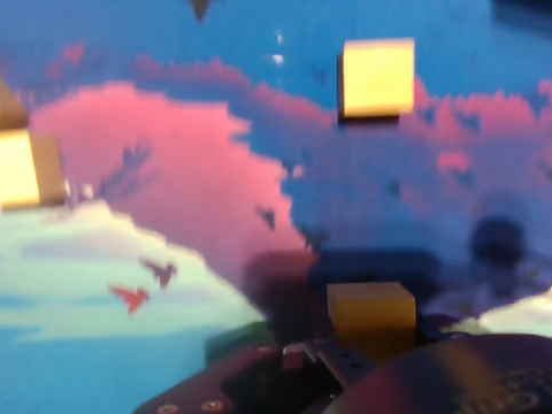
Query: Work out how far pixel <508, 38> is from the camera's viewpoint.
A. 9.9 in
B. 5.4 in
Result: A.
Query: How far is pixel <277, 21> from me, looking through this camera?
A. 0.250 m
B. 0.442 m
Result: A.
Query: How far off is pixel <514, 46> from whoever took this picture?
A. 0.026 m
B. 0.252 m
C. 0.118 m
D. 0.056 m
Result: B.
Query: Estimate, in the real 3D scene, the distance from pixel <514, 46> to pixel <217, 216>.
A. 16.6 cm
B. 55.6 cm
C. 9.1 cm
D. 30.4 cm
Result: A.
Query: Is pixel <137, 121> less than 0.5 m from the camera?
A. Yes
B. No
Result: A.
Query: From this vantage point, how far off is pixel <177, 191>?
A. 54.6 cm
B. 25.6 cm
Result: B.
